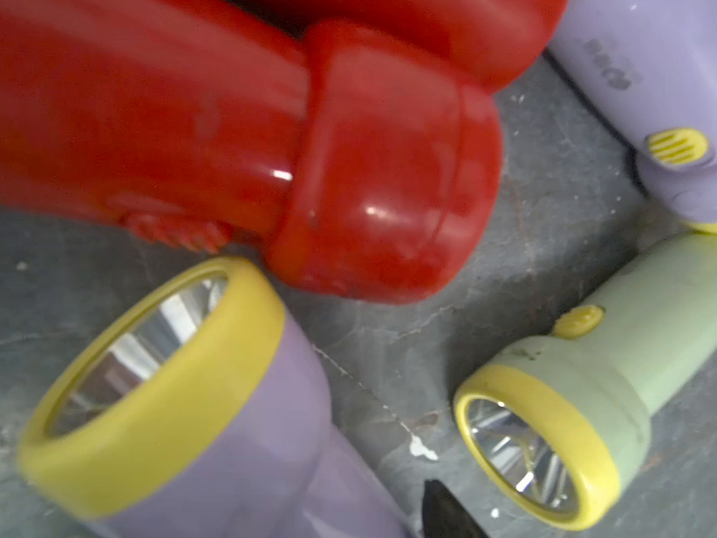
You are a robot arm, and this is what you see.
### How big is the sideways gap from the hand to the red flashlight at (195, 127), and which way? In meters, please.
left by 0.016 m

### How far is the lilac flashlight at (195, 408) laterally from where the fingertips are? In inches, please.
left by 0.6 in

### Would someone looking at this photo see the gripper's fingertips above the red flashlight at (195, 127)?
no

